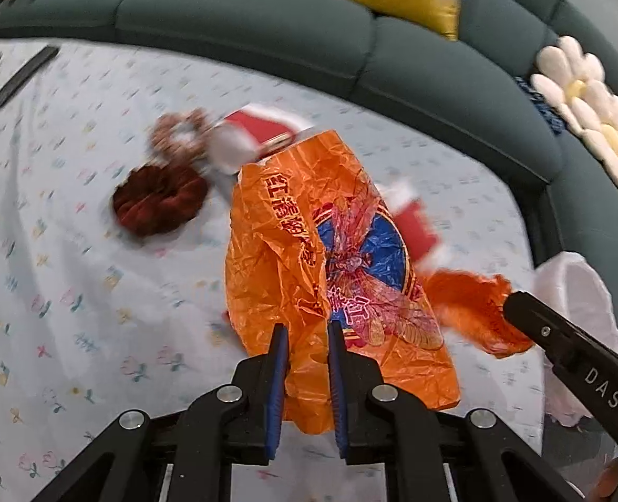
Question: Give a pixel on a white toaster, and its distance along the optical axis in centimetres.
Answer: There isn't a white toaster in this view.

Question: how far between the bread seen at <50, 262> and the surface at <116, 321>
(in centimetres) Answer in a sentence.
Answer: I don't see any bread in this image.

Question: Find an orange plastic bag. Give the pixel, then the depth in centimetres.
Answer: <331, 264>, 15.1 centimetres

